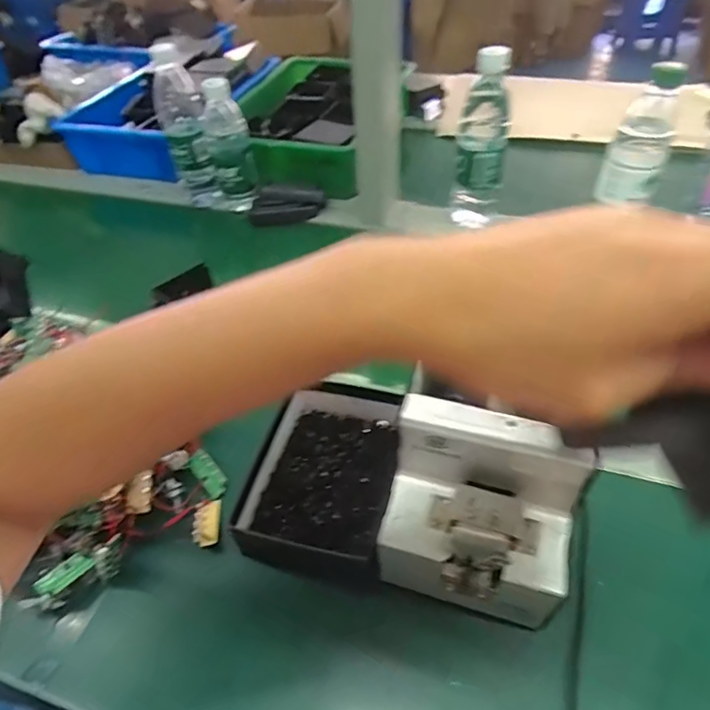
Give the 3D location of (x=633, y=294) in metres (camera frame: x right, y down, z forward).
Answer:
(0.076, -0.016, 0.138)

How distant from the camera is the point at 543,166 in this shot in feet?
3.375

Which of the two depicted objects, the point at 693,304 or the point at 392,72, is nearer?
the point at 693,304

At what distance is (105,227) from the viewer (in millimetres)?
1210

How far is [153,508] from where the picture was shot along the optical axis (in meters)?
0.439

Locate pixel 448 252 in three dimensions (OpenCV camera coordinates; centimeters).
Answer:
(3.0, -3.3, 16.0)

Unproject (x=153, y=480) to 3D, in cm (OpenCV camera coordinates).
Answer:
(-17.8, 11.1, 44.4)

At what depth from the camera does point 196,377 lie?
0.750 ft

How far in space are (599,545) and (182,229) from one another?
3.872 feet

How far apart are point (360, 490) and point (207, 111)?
0.604 metres

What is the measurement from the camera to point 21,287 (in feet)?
2.031

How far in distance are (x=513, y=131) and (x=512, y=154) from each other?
0.051 m

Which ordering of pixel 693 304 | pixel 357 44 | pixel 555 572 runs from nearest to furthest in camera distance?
pixel 693 304 → pixel 555 572 → pixel 357 44

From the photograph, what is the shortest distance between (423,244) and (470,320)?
1.21 inches

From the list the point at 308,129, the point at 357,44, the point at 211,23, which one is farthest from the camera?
the point at 211,23

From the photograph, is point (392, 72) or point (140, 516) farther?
point (392, 72)

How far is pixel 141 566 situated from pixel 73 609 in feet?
0.184

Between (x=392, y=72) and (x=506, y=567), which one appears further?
(x=392, y=72)

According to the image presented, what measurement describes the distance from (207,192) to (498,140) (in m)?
0.468

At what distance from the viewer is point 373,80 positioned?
62.6 centimetres

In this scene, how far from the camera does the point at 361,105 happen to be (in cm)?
63.9

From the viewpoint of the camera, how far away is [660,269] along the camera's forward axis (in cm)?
13.5

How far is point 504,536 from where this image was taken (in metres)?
0.317
